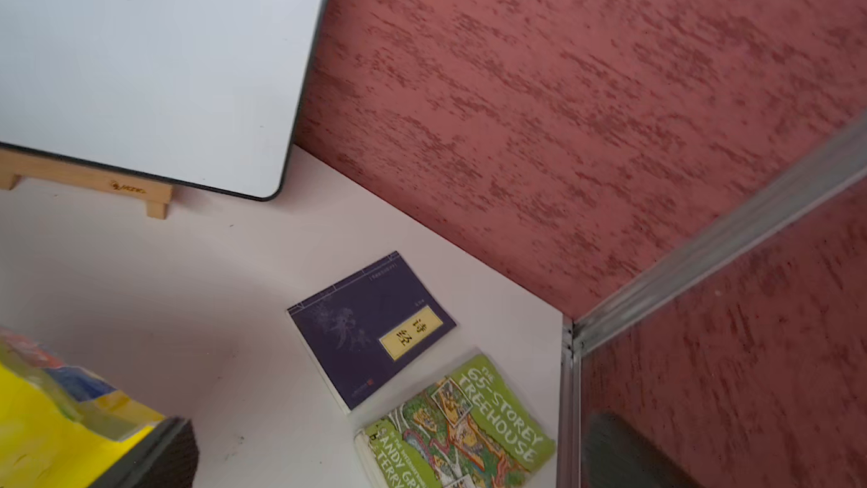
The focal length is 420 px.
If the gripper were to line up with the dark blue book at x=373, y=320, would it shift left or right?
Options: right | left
left

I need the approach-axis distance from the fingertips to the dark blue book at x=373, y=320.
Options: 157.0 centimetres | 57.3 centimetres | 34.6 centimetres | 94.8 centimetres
34.6 centimetres

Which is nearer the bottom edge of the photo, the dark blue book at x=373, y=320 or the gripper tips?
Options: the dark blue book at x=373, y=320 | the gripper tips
the gripper tips

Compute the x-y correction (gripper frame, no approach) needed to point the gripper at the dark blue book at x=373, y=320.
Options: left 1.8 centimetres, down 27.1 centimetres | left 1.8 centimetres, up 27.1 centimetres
left 1.8 centimetres, down 27.1 centimetres

